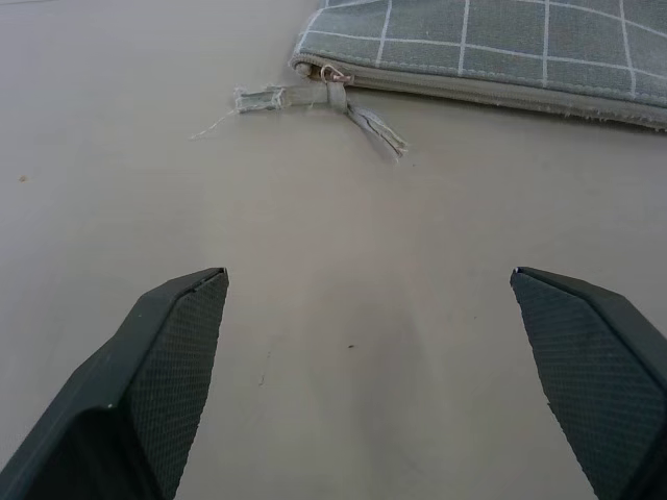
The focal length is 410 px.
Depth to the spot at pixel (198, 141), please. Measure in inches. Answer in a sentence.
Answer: The distance between the lens and the spot at pixel (198, 141) is 7 inches.
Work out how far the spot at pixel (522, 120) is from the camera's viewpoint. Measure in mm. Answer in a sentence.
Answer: The distance from the camera to the spot at pixel (522, 120) is 194 millimetres.
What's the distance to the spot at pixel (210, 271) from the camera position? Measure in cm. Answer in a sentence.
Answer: From where the picture was taken, the spot at pixel (210, 271) is about 10 centimetres away.
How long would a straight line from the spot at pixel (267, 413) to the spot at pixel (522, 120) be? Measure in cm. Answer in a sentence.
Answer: Going straight from the spot at pixel (267, 413) to the spot at pixel (522, 120) covers 17 centimetres.
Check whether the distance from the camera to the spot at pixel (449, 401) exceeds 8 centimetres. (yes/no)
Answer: yes
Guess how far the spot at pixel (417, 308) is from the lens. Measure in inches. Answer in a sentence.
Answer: Along the camera's viewing axis, the spot at pixel (417, 308) is 6 inches out.
